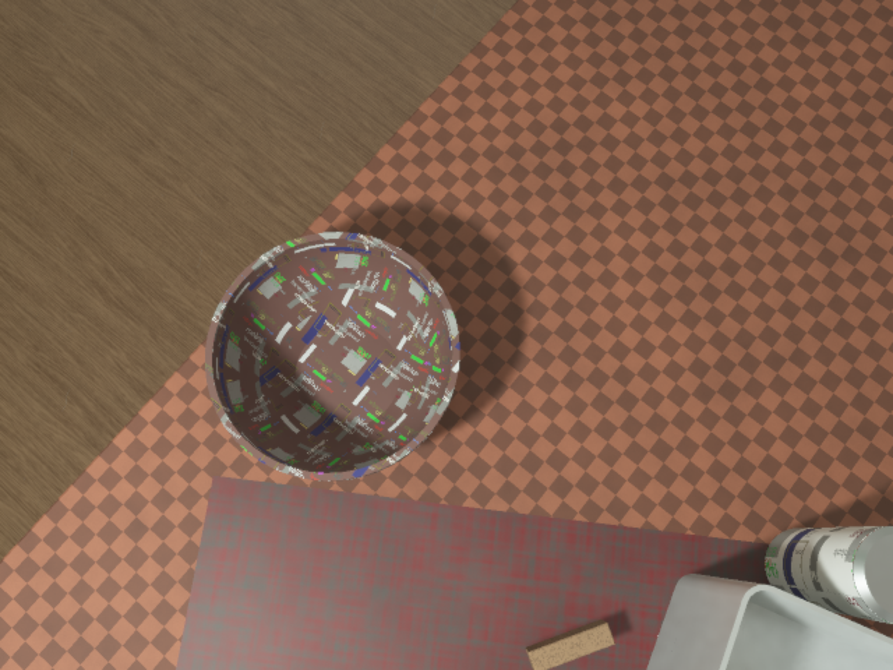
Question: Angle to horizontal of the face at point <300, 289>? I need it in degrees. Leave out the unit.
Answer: 58

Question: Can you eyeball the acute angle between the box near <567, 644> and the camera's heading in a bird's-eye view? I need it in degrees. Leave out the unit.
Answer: 72

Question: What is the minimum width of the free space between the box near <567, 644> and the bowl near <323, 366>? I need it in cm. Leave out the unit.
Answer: 15

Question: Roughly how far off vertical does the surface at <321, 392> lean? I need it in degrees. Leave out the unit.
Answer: 90

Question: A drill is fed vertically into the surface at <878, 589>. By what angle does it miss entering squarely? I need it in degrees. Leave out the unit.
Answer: 1

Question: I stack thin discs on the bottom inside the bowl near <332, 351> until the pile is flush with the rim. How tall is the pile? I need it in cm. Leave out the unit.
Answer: 8

